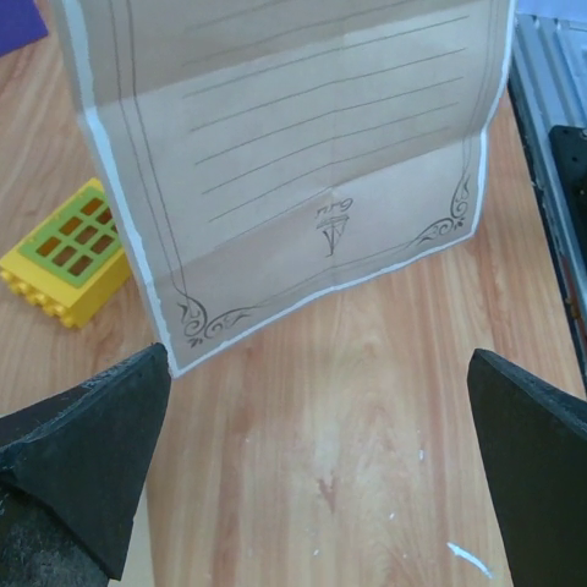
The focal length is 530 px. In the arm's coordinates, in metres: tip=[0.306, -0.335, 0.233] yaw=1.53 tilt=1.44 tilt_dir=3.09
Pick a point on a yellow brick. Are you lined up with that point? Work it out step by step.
Yellow brick: at (67, 251)
Spot straight below the gripper: (286, 505)
Gap right in the image ≈ -0.163 m
Gap up in the image ≈ 0.158 m
Image right, in the arm's axes = (cos(yaw), sin(yaw)) = (cos(1.53), sin(1.53)) = (0.041, 0.999)
Image up, in the arm's axes = (-sin(yaw), cos(yaw)) = (-0.999, 0.041)
Move = gap right × image right + gap up × image up = -0.163 × (0.041, 0.999) + 0.158 × (-0.999, 0.041) = (-0.165, -0.156) m
Target = tip + move = (0.306, -0.335) + (-0.165, -0.156) = (0.141, -0.491) m
Distance to move = √((-0.165)² + (-0.156)²) = 0.227 m
Lined up (within 0.02 m)? 0.227 ≥ 0.02, so no
